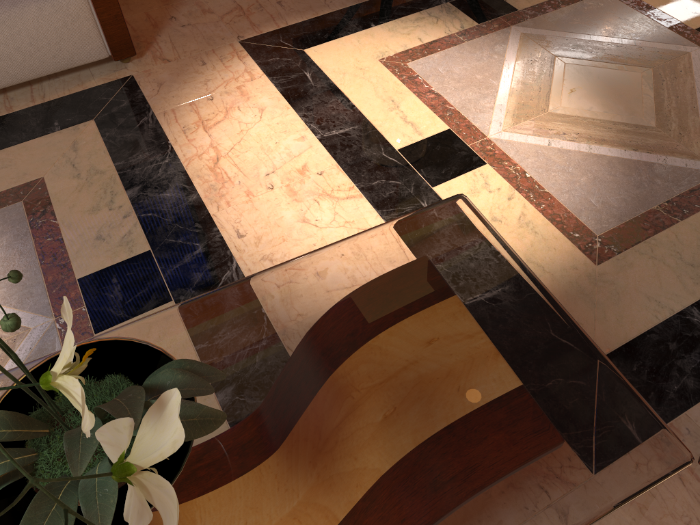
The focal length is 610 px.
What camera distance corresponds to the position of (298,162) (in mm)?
2267

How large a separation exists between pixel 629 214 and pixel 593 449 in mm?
1217

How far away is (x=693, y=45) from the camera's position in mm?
2677

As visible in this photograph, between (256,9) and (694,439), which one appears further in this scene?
(256,9)

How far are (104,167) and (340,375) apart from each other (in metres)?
1.55

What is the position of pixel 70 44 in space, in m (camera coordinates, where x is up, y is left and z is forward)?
(0.81, 1.17, 2.53)

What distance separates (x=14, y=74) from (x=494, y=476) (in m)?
2.45

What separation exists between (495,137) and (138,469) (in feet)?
6.42

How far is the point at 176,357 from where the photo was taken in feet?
3.88

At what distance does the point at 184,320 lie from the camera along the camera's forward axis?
1.24 m

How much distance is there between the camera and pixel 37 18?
7.89 ft

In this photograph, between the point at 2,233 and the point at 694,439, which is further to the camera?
the point at 2,233

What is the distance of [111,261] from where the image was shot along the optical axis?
1.98 m

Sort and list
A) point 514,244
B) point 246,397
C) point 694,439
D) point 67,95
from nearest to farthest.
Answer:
1. point 246,397
2. point 694,439
3. point 514,244
4. point 67,95

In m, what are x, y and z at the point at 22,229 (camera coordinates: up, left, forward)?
(0.03, 1.13, 2.09)

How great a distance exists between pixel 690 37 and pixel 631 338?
5.60ft

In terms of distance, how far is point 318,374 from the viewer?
1149 millimetres

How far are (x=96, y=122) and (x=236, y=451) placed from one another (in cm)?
184

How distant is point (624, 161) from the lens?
7.25 ft

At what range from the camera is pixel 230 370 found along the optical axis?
116 cm

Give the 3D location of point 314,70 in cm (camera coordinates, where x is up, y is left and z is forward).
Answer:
(73, 15, 265)

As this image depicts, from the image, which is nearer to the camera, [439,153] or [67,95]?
[439,153]

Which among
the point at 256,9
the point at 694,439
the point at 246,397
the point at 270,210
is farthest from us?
the point at 256,9
